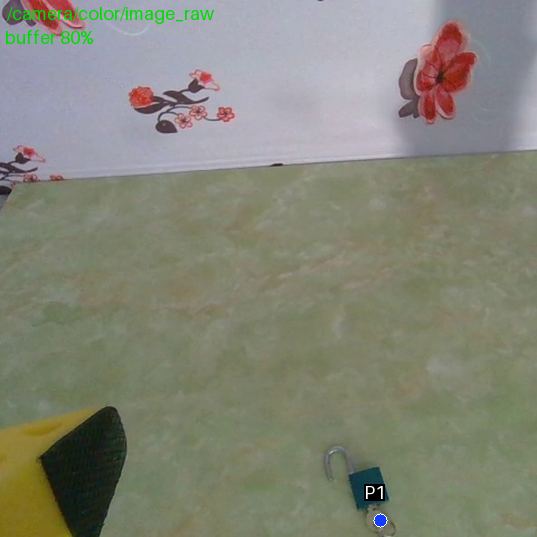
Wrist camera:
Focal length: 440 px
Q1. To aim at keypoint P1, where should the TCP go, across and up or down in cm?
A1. right 3.3 cm and down 24.1 cm

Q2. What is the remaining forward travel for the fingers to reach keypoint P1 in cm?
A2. 11.9 cm

